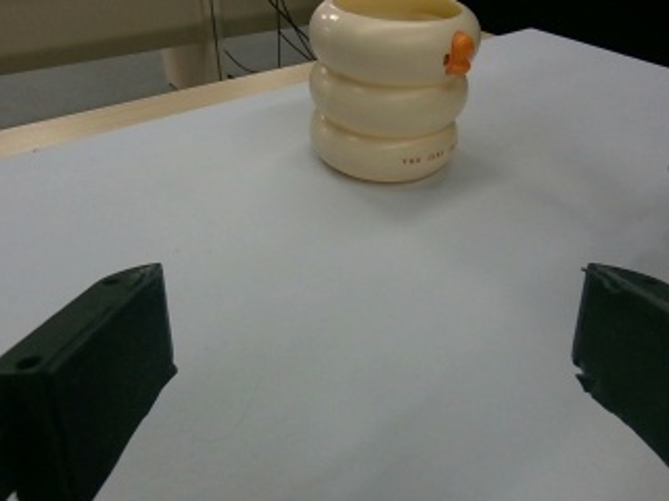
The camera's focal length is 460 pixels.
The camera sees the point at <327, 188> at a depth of 304mm.
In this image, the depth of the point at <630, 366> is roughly 81mm.
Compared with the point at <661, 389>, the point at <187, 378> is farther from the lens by 117mm.
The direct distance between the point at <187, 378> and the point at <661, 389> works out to 168mm.
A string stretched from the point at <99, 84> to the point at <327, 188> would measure 2256mm.
